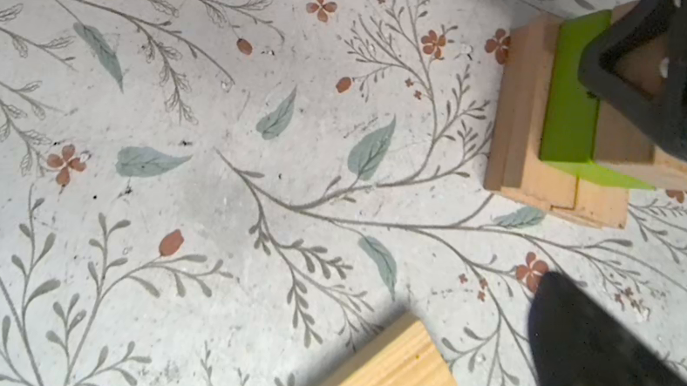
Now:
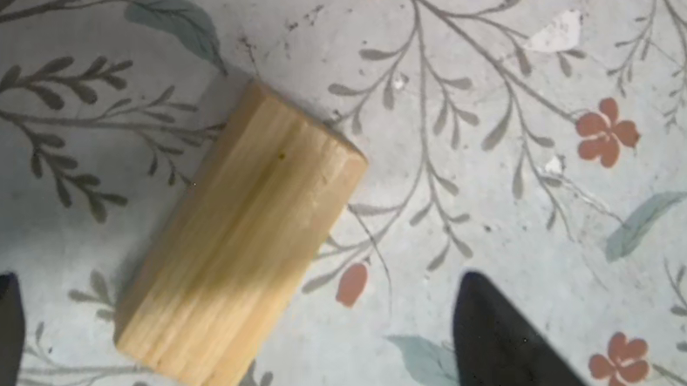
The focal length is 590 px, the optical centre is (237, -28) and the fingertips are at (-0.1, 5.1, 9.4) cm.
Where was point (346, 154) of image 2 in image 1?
[448, 375]
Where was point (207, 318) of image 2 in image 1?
out of view
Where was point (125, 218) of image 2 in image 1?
[317, 351]
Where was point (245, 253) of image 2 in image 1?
out of view
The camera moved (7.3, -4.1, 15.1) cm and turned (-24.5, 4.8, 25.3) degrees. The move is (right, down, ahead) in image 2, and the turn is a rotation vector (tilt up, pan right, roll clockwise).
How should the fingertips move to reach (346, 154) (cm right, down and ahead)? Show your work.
Same point in image 1: (448, 375)
Lens distortion: small, but non-square pixels can throw off triangulation
Estimated depth ≈ 13.0 cm
Right of the camera ≈ 2.4 cm
Down from the camera ≈ 3.7 cm
Offset = (right, down, depth) - fingertips = (2.4, 3.7, 13.0) - (-0.1, 5.1, 9.4) = (2.5, -1.4, 3.6) cm
Is that point where the fingertips would close? no
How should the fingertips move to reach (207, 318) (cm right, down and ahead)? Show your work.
Same point in image 1: out of view, so can't triangulate
Estimated depth ≈ 12.7 cm
Right of the camera ≈ -0.7 cm
Down from the camera ≈ 7.0 cm
Offset = (right, down, depth) - fingertips = (-0.7, 7.0, 12.7) - (-0.1, 5.1, 9.4) = (-0.6, 1.9, 3.3) cm
Is that point where the fingertips would close? no
